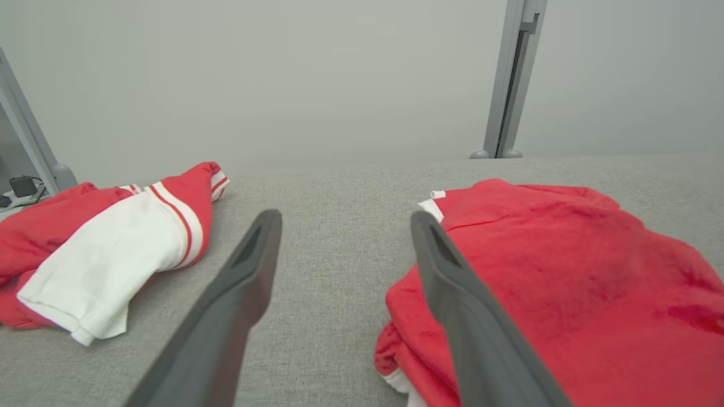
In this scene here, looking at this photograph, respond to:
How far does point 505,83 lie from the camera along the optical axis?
65.0 cm

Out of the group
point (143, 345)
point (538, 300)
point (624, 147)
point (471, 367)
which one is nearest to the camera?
point (471, 367)

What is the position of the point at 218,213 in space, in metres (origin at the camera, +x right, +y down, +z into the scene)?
(-0.147, 0.010, 0.346)

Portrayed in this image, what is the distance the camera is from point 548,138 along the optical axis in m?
0.71

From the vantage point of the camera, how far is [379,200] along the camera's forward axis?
1.127ft

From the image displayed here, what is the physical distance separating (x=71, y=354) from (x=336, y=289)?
0.18 metres

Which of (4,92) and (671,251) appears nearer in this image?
(671,251)

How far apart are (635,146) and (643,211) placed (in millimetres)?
529

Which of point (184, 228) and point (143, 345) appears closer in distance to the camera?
point (143, 345)

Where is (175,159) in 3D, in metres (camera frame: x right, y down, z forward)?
(-0.428, -0.100, 0.764)

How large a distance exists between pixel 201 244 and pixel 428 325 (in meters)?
0.20

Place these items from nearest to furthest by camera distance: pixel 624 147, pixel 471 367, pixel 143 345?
1. pixel 471 367
2. pixel 143 345
3. pixel 624 147

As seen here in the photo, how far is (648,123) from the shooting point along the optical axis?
26.51 inches

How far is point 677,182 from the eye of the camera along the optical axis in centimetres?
34.2

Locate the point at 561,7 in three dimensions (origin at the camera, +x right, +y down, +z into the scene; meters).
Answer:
(0.344, -0.338, 0.571)

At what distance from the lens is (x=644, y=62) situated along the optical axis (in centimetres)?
61.1

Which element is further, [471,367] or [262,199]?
[262,199]

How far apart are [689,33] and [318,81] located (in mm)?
678

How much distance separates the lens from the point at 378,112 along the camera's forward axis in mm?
685

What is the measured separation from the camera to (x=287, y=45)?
620mm

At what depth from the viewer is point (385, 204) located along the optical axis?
1.108 ft

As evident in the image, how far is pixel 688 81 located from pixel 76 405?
3.167 feet
